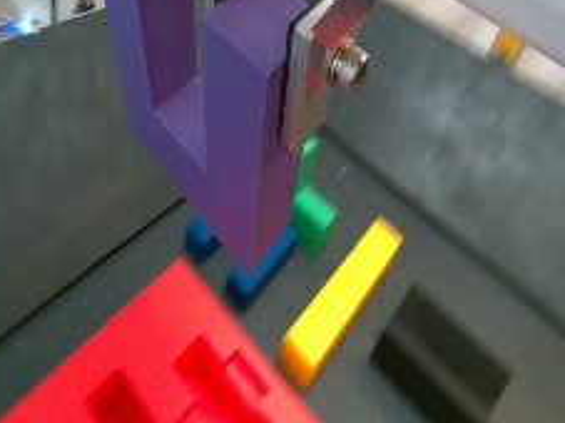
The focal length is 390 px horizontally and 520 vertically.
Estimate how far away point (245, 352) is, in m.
0.36
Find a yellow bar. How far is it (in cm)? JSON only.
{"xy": [317, 334], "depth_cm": 40.4}
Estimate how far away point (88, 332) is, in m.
0.41
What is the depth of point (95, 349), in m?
0.34
